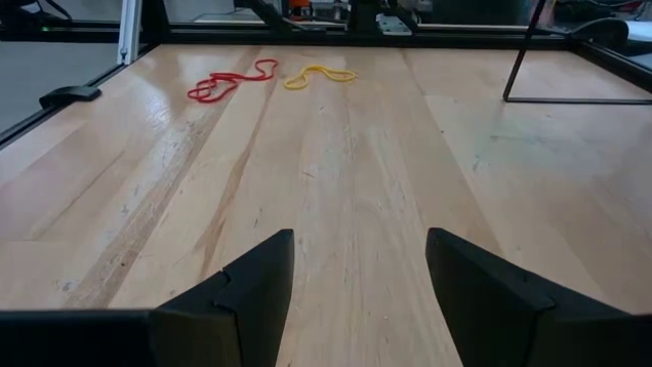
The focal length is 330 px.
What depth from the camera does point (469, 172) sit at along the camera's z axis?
0.290m

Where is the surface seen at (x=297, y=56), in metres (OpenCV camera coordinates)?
(-0.045, -0.202, 0.539)

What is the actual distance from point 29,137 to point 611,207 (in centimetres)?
52.3

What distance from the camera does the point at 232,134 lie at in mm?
339

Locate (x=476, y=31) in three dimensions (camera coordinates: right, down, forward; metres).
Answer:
(0.275, -0.278, 0.611)

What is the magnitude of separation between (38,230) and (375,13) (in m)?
0.550

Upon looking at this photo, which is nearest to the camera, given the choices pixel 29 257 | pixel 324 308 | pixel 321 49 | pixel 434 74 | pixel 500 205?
pixel 324 308

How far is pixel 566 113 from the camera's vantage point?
38.9 cm

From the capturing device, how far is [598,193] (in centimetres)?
26.9

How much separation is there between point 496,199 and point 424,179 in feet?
0.187

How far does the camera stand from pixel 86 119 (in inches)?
14.30

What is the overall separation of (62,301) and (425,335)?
0.662 ft

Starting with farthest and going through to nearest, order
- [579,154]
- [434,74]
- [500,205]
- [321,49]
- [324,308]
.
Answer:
[321,49], [434,74], [579,154], [500,205], [324,308]

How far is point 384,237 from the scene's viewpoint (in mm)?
228

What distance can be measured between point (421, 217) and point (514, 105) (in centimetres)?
25.5

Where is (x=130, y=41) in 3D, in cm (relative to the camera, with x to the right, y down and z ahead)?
(-29.9, -21.7, 51.5)

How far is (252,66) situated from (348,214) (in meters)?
0.351

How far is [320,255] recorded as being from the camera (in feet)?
0.707

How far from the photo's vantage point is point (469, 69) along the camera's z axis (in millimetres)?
503

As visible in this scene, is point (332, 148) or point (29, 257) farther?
point (332, 148)

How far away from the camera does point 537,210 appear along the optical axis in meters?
0.251

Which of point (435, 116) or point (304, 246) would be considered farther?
point (435, 116)
